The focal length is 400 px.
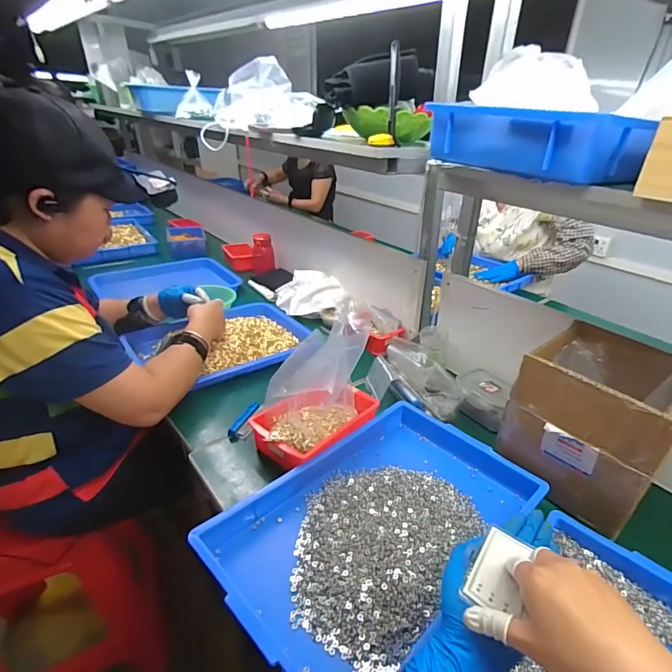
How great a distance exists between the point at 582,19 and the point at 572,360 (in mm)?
1923

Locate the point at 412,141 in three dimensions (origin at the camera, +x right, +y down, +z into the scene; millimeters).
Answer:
(171, -415, 904)

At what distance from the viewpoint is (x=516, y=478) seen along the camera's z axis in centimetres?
60.1

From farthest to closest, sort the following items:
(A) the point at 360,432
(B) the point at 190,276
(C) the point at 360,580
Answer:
(B) the point at 190,276 > (A) the point at 360,432 > (C) the point at 360,580

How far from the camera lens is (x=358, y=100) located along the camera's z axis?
846 millimetres

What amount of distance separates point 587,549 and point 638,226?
0.422 metres

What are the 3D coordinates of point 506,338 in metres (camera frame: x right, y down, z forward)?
(0.337, 0.009, 0.768)

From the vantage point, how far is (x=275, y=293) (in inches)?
49.27

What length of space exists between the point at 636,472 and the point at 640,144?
1.311 feet

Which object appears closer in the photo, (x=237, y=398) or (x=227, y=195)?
(x=237, y=398)

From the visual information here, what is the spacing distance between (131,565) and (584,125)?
1334 millimetres

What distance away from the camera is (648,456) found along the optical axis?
45.7 cm

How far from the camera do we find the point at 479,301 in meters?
0.809

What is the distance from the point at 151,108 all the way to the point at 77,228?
115.3 cm

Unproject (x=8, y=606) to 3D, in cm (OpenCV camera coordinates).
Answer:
(-97.1, 81.7, 122.9)

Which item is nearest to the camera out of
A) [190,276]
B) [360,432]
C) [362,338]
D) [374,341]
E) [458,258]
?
[362,338]

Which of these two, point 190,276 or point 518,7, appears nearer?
point 518,7

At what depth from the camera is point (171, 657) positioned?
1108 millimetres

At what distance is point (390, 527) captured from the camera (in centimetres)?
53.0

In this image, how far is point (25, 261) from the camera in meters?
0.663

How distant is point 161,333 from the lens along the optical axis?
1053 millimetres

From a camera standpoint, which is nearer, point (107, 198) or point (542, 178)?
point (542, 178)

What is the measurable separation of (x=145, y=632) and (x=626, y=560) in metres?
1.226
